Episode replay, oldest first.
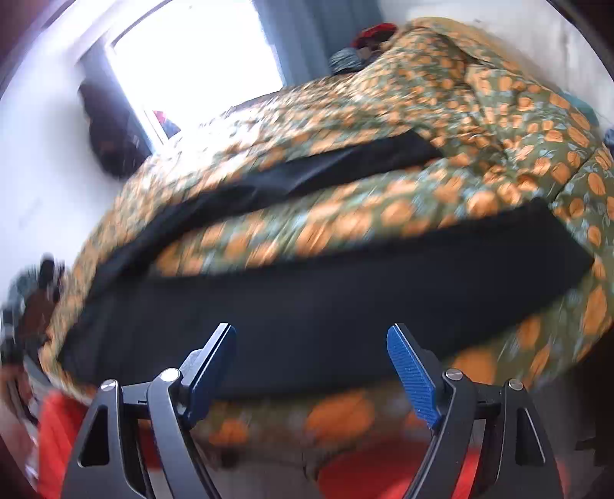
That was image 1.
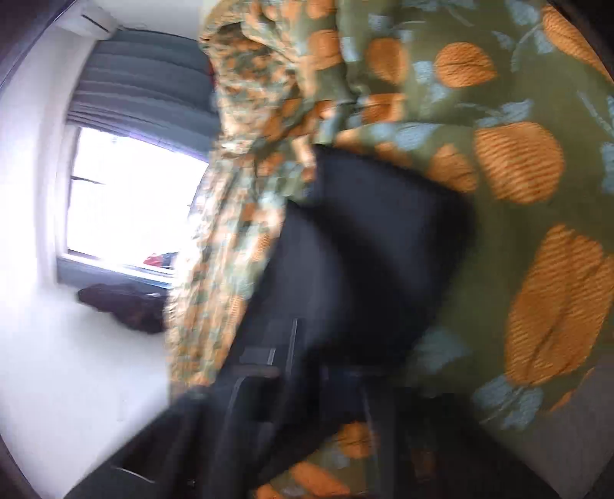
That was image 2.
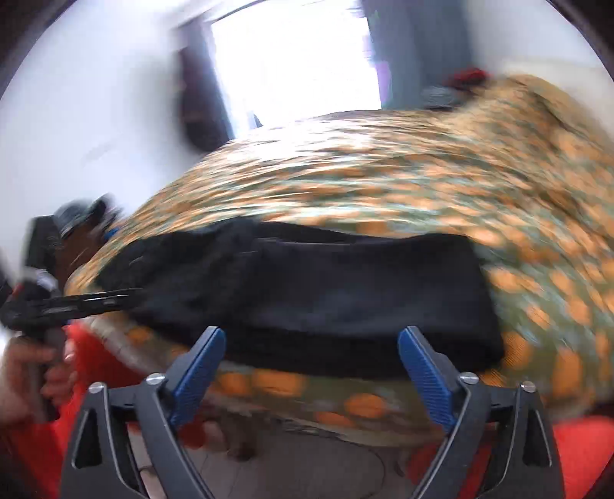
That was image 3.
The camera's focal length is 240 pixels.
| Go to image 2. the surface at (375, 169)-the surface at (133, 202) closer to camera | the surface at (375, 169) |
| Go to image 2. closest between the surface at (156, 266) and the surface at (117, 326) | the surface at (117, 326) |
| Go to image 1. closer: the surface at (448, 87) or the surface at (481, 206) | the surface at (481, 206) |
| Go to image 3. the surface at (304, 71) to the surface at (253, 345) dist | 306.0cm |
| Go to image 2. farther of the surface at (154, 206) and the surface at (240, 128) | the surface at (154, 206) |
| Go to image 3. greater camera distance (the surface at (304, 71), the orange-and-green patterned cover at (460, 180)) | the surface at (304, 71) |
